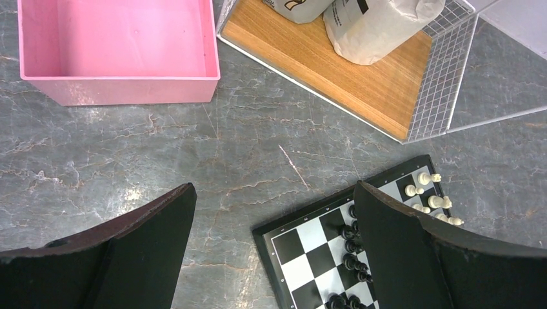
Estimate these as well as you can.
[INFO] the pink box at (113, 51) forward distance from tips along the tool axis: 19.3 cm.
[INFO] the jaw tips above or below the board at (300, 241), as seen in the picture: Above.
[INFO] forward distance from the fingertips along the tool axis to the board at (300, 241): 4.8 cm.
